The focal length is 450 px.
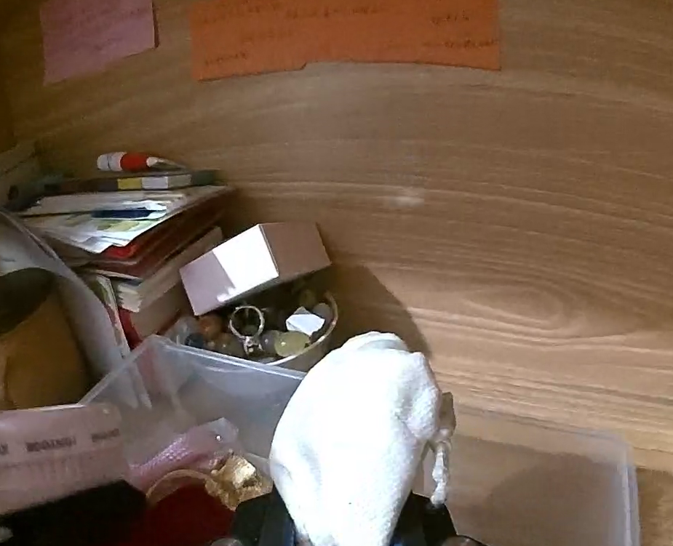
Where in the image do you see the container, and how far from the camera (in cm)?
[196, 379], 24.4 cm

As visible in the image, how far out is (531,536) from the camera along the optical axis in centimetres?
18.8

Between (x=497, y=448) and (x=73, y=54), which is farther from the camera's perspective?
(x=73, y=54)

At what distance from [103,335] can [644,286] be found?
365 millimetres

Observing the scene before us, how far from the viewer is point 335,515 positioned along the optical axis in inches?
3.13

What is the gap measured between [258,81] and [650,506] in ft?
1.203

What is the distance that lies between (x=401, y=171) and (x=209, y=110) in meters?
0.146

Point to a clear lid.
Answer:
(546, 488)

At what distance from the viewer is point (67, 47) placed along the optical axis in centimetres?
31.7

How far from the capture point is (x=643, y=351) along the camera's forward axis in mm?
257

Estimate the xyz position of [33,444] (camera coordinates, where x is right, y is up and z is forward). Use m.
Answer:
(-0.085, -0.044, 0.097)

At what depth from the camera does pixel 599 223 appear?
240mm

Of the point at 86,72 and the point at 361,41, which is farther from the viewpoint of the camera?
the point at 86,72

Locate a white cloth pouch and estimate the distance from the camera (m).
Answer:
(356,437), 0.089 m

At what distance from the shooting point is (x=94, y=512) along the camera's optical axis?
0.323 feet

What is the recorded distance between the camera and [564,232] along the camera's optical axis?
253 millimetres

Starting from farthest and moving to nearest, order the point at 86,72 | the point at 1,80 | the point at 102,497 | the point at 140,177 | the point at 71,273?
1. the point at 1,80
2. the point at 86,72
3. the point at 140,177
4. the point at 71,273
5. the point at 102,497

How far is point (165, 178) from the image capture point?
284mm

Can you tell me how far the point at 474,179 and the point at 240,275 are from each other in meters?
0.152

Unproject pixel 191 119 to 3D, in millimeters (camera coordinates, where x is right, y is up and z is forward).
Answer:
(-107, 119, 313)
